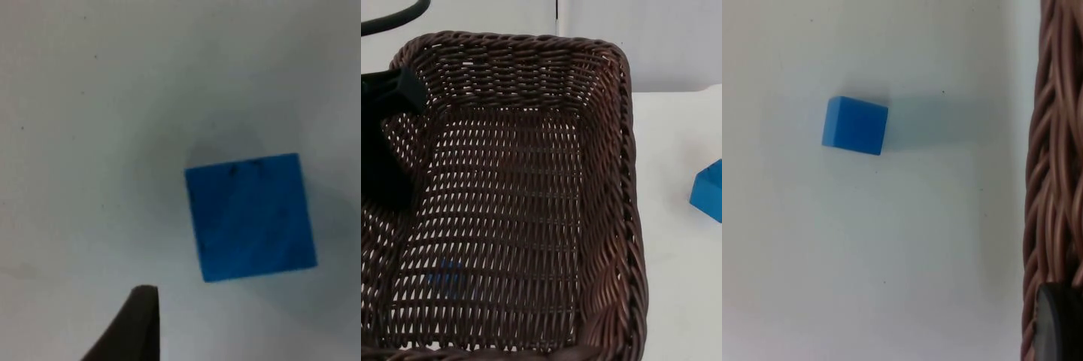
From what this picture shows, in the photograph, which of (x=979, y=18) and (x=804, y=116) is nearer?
(x=804, y=116)

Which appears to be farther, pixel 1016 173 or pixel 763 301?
pixel 1016 173

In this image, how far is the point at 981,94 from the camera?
32.5cm

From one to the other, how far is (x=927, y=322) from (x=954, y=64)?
0.178 meters

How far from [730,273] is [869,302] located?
0.089 meters

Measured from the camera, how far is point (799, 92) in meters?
0.279

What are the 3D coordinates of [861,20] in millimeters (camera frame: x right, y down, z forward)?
(-25, -99, 291)

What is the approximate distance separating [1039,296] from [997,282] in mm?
215

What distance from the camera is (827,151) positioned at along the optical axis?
28.7 cm

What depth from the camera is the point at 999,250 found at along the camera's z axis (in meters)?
0.338

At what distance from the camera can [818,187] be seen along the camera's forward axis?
0.286 metres

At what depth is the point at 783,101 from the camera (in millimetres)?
276

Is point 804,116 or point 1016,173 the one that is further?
point 1016,173

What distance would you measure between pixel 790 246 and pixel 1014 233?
16.3cm

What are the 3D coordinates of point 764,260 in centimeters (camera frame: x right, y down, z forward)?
(-8.2, 4.8, 27.7)

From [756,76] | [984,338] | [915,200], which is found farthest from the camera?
[984,338]

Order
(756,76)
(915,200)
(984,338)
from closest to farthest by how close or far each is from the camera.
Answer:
(756,76)
(915,200)
(984,338)

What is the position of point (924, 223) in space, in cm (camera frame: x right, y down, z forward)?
(1.5, 2.9, 31.4)

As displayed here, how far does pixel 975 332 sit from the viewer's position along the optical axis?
334mm

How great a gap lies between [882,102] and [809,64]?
5.0 centimetres

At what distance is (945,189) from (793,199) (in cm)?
10.3

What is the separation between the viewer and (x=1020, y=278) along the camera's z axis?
0.347m

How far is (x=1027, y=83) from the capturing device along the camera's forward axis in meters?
0.338
